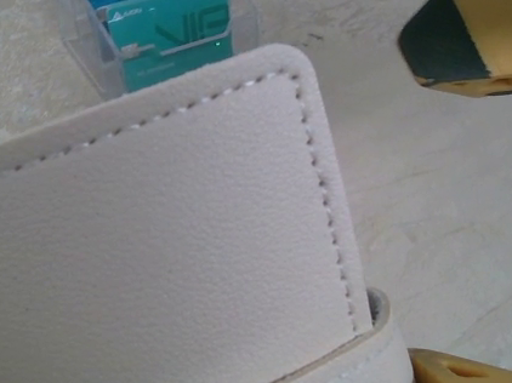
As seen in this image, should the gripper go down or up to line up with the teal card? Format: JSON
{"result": "up"}
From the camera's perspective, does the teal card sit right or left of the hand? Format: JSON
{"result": "left"}
